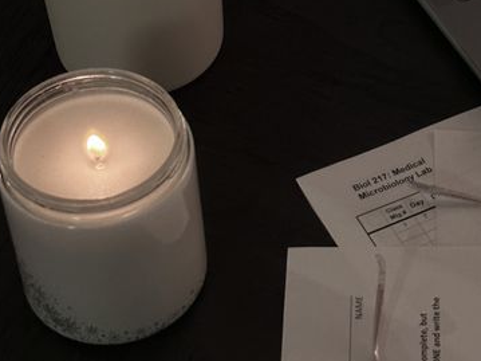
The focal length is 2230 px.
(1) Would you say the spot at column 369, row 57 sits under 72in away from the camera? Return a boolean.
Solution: True
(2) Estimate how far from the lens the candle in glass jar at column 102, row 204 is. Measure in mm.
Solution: 866mm.
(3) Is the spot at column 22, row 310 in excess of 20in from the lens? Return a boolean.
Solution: True
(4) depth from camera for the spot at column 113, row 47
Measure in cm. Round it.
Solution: 98cm.
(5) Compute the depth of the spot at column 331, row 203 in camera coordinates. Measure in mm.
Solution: 977mm.
